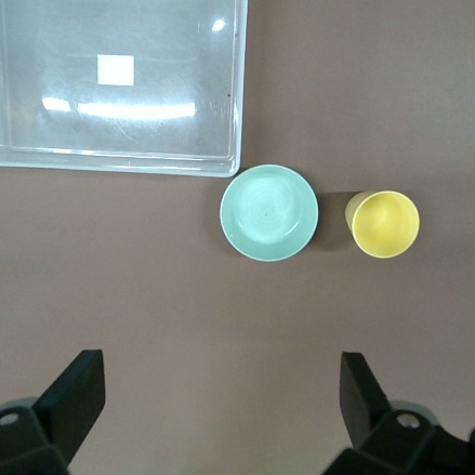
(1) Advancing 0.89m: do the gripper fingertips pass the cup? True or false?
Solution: true
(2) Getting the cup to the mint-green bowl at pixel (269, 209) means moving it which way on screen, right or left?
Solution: left
